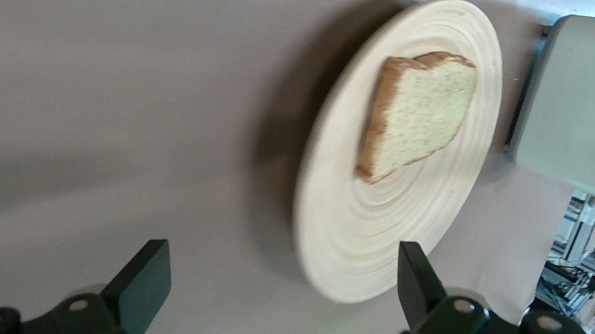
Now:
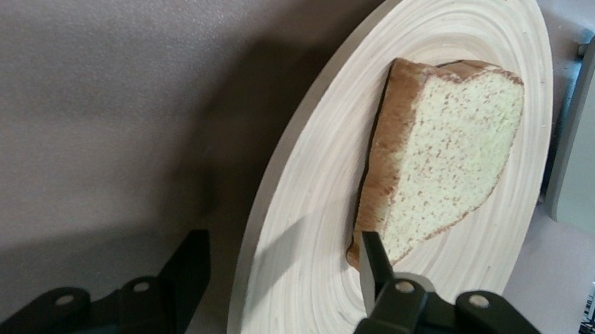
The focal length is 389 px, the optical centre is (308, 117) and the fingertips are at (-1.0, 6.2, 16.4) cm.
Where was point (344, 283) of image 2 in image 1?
[353, 189]
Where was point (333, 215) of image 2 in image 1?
[347, 145]
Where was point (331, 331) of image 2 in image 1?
[344, 215]
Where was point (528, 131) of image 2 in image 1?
[484, 96]
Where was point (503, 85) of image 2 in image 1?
[459, 69]
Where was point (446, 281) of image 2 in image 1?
[420, 198]
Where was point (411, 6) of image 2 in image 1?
[397, 27]
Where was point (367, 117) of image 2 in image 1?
[370, 90]
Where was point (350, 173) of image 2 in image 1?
[359, 121]
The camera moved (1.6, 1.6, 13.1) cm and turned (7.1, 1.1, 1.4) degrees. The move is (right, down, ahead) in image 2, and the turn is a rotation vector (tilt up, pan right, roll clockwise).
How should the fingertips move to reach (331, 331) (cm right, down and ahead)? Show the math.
In image 1: (344, 215)
Lens distortion: small
With the camera's turn undone = (344, 215) rotated by (-7.1, -1.1, -1.4) degrees = (341, 267)
Shift in y = 267 − 331 = -64 px
Pixels from centre = 267 − 117 = 150 px
Depth = (focal length × move down − pixels from centre × move ahead) / shift = (389 × 1.6 − 150 × 13.1) / (-64) = (622.4 − 1965) / (-64) = -1342.6 / (-64) = 21.0 cm
Right of the camera = (x − centre x) × depth / focal length = (331 − 308) × 21.0 / 389 = 1.2 cm
Down from the camera = (y − centre y) × depth / focal length = (331 − 117) × 21.0 / 389 = 11.6 cm
From the fingertips = (right, down, depth) − fingertips = (1.2, 11.6, 21.0) − (-1.0, 6.2, 16.4) = (2.2, 5.4, 4.6) cm
Between the fingers? no
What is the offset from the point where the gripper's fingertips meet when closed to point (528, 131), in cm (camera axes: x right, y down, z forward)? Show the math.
In image 1: (484, 96)
Lens distortion: small
With the camera's turn undone = (484, 96) rotated by (-7.1, -1.1, -1.4) degrees = (475, 140)
Shift in x = 475 − 528 = -53 px
Pixels from centre = 475 − 308 = 167 px
Depth = (focal length × move right − pixels from centre × move ahead) / shift = (389 × 1.6 − 167 × 13.1) / (-53) = (622.4 − 2187.7) / (-53) = -1565.3 / (-53) = 29.5 cm
Right of the camera ≈ 16.8 cm
Down from the camera ≈ 1.1 cm
From the fingertips = (right, down, depth) − fingertips = (16.8, 1.1, 29.5) − (-1.0, 6.2, 16.4) = (17.8, -5.1, 13.1) cm
Between the fingers? no
